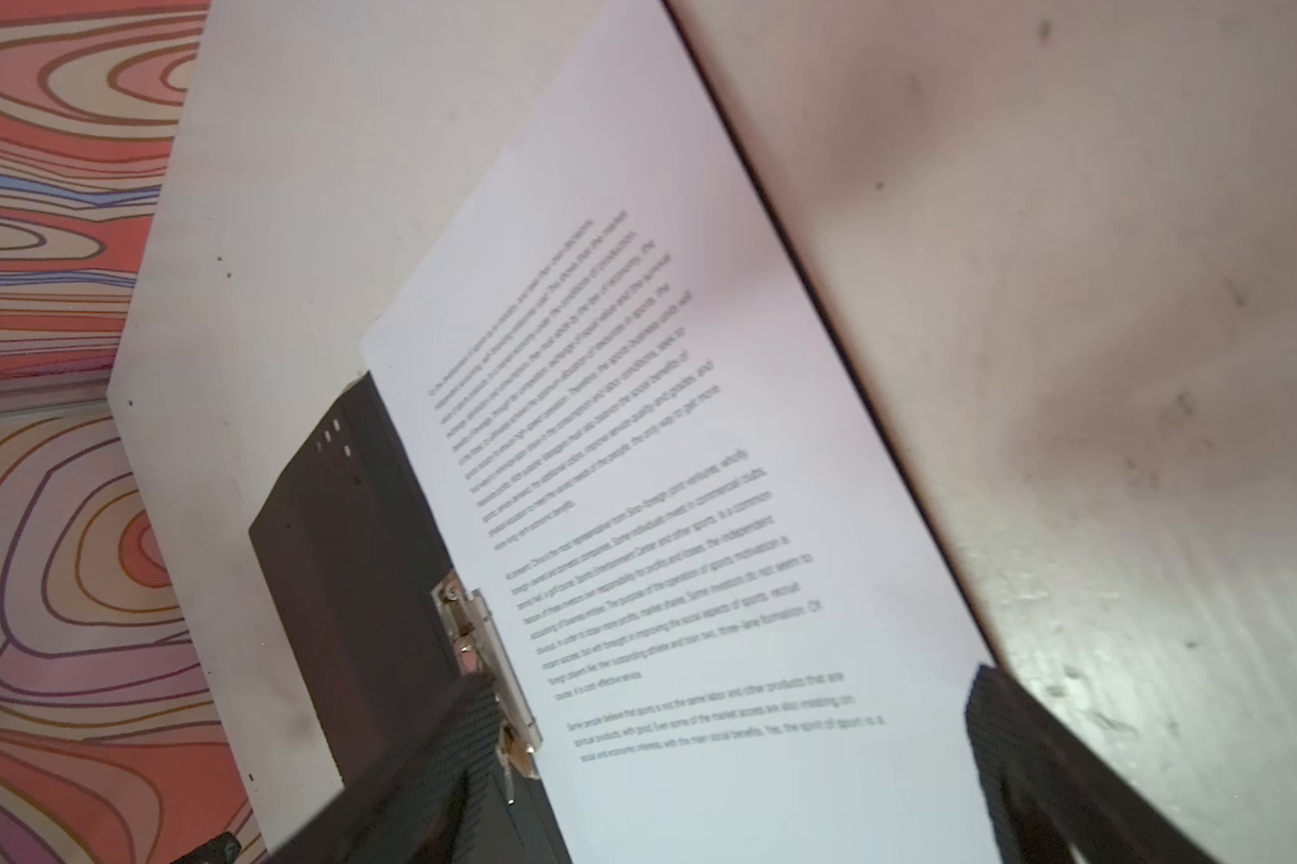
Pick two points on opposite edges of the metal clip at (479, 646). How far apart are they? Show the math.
Real size ≈ 10.0 cm
Edge pixels: (452, 571), (527, 777)
Size in pixels = √((527 - 452)² + (777 - 571)²) = 219 px
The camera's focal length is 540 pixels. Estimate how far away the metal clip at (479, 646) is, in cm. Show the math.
Distance = focal length × real size / size in pixels = 540 × 10.0 / 219 = 24.7 cm
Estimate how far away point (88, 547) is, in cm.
59.2
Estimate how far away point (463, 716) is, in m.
0.083
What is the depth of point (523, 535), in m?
0.229
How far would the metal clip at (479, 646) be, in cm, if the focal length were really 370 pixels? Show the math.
Distance = focal length × real size / size in pixels = 370 × 10.0 / 219 = 16.9 cm
